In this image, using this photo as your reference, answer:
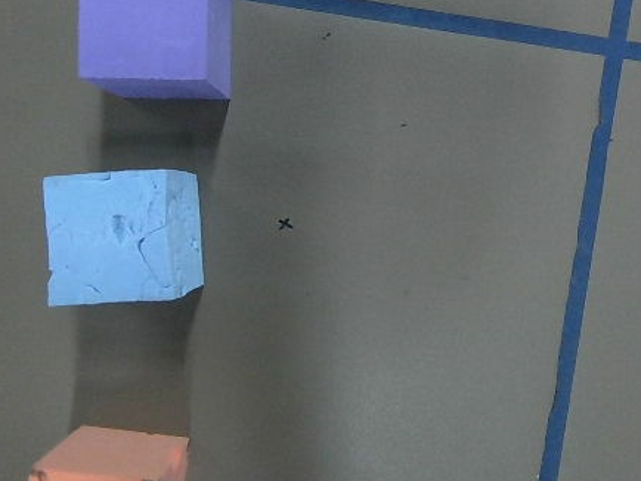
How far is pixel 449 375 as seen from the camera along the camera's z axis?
379 mm

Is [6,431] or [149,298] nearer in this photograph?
[149,298]

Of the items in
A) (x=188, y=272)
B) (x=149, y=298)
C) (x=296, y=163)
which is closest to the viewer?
(x=149, y=298)

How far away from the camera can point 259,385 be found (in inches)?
15.15

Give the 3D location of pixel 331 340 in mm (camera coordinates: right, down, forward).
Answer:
(6, 55, 381)

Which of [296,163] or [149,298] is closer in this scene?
[149,298]

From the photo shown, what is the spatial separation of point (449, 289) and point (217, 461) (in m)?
0.159

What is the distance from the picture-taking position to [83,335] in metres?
0.388

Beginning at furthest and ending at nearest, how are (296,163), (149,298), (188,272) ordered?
(296,163) > (188,272) > (149,298)

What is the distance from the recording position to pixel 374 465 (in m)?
0.384

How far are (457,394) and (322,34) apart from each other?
0.700 feet

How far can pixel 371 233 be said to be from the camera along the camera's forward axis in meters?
0.377

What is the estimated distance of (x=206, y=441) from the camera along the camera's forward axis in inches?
15.28

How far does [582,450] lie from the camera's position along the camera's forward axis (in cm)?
37.9

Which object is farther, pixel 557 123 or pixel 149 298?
pixel 557 123

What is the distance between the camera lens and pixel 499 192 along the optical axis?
372mm

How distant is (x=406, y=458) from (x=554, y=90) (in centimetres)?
22.0

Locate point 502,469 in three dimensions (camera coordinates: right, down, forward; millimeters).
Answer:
(102, 128, 381)

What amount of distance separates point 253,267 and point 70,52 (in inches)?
6.13

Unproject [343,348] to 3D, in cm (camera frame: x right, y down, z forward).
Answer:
(1.3, 6.0, 38.1)

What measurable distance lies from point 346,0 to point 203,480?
277 millimetres

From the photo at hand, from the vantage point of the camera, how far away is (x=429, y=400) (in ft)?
1.249

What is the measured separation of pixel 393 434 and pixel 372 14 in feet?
0.766
